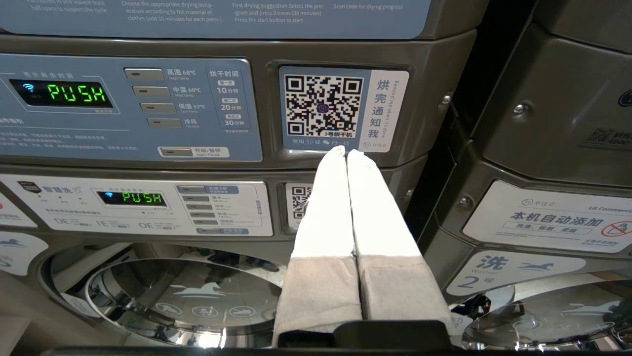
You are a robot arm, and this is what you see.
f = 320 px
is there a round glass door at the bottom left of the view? Yes, there is.
From the viewpoint of this shot, is the QR sticker at x=323, y=107 under 100 millimetres away? Reply YES or NO. NO
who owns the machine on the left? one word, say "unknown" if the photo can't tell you Unknown
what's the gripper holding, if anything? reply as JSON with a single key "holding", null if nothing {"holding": null}
Could you tell me how far apart the QR sticker at x=323, y=107 and the spot at x=31, y=234 really are? Roughly 444 millimetres
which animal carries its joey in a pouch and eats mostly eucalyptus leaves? The koala.
is the spot at x=21, y=32 nearer to camera compared to the spot at x=468, y=296
Reply YES or NO. YES
